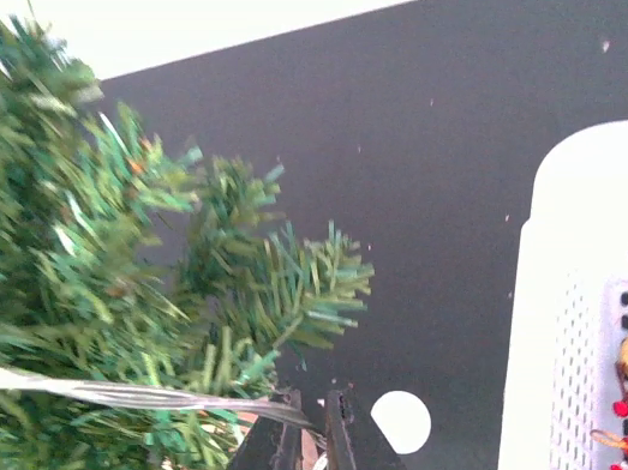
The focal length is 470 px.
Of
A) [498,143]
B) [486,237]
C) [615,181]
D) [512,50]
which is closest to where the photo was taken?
[615,181]

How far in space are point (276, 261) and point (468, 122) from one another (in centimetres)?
31.8

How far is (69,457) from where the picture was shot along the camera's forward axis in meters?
0.134

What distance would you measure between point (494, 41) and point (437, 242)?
0.234 meters

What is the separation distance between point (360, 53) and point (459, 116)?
0.171 metres

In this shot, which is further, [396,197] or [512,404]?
[396,197]

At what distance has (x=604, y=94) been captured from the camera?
388 mm

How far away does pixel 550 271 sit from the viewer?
0.728 feet

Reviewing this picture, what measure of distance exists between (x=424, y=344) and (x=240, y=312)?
0.194 m

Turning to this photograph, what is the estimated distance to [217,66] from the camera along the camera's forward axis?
66.9 cm

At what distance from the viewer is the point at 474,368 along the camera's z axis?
0.311 meters

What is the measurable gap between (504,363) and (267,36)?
0.541m

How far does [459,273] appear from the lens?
35.2cm

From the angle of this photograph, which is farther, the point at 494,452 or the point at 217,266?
the point at 494,452

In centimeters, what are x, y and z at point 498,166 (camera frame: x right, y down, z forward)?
(15.1, -5.6, 39.1)

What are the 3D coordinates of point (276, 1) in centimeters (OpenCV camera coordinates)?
(-4.8, -30.2, 61.6)

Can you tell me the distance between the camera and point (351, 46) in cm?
56.5

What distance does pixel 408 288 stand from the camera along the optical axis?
0.362 meters

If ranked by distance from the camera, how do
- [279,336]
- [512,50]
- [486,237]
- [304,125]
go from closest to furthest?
1. [279,336]
2. [486,237]
3. [512,50]
4. [304,125]

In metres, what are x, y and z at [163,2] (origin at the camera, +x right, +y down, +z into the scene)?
(-0.208, -0.321, 0.651)

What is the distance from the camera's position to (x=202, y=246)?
0.594ft

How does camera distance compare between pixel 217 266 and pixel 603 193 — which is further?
pixel 603 193

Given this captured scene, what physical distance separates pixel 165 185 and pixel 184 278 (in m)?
0.060
